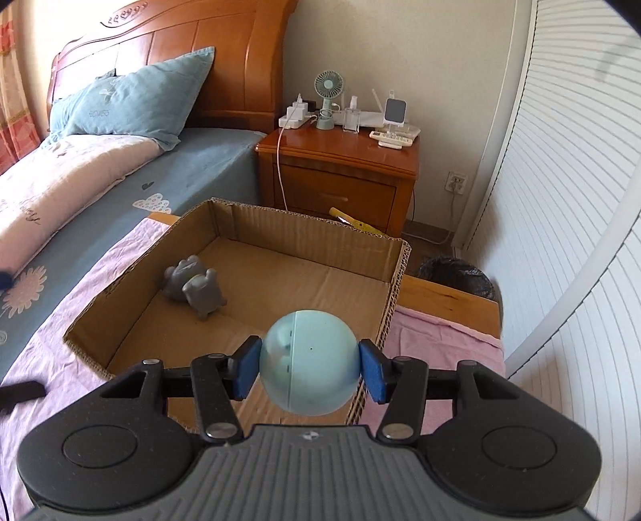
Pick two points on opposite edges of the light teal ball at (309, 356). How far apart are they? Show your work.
Real span ~ 4.9 cm
Edges: (309, 309), (309, 416)
Apparent span = 416 - 309 = 107 px
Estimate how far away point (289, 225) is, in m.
0.340
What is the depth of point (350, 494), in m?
0.040
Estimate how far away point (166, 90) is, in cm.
77.6
